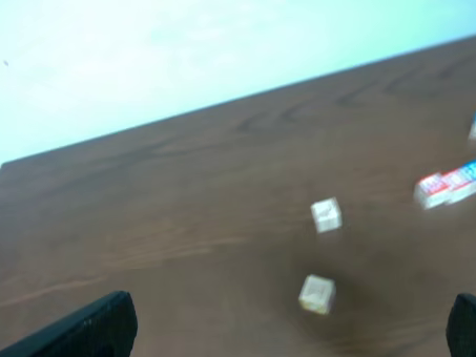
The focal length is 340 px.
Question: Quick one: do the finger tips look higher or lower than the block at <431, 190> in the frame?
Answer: In the frame, the finger tips appear lower than the block at <431, 190>.

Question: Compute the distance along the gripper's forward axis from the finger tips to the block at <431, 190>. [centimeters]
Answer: It's 33.2 cm.

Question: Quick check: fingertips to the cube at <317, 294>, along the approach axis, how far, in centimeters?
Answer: Estimated 22.4 cm.

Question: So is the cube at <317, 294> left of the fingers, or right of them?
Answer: Right, as far as I can tell.

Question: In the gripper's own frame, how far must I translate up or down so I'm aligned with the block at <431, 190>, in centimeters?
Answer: Go 12.7 cm down.

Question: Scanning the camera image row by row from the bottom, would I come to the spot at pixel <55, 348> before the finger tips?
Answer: Yes.

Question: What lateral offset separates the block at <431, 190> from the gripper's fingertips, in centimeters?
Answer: 18.8 cm right, more or less.

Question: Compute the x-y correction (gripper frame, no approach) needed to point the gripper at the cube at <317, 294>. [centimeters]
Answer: Move 3.4 cm right and 20.5 cm down.

